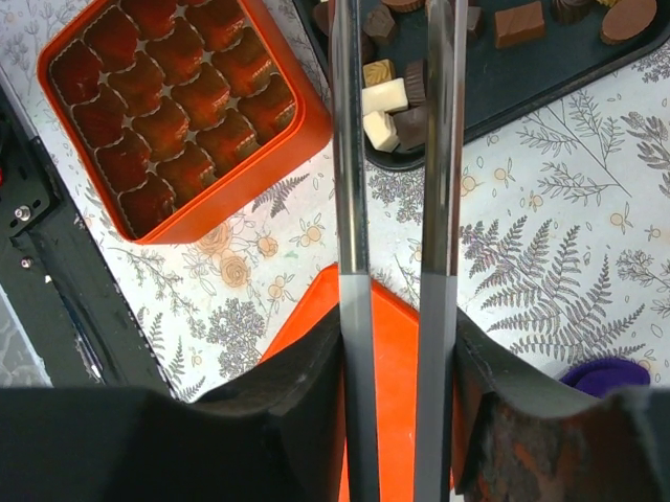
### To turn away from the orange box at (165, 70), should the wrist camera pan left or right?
right

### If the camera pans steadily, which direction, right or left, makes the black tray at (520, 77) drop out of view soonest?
left

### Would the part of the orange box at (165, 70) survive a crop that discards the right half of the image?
yes

